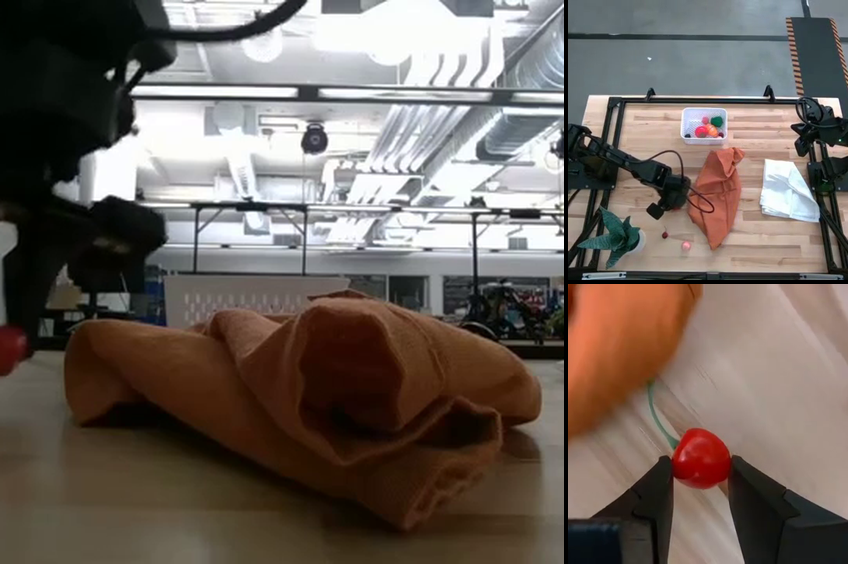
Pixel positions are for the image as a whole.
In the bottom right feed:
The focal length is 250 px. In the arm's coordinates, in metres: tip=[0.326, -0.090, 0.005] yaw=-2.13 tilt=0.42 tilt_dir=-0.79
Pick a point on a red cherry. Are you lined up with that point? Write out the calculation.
Red cherry: pixel (702, 458)
Where the gripper would land: (705, 470)
Offset right in the picture ≈ -0.004 m
Offset up in the picture ≈ 0.006 m
Picture right, in the arm's axes = (cos(yaw), sin(yaw)) = (cos(-2.13), sin(-2.13)) = (-0.531, -0.848)
Picture up, in the arm's axes = (-sin(yaw), cos(yaw)) = (0.848, -0.531)
Move = offset right · picture right + offset up · picture up = -0.004 · (-0.531, -0.848) + 0.006 · (0.848, -0.531) = (0.007, 0.000) m
New position = tip + move = (0.326, -0.090) + (0.007, 0.000) = (0.333, -0.090) m
Length of the move = √(0.007² + 0.000²) = 0.007 m
Lined up (within 0.02 m)? 0.007 < 0.02, so yes
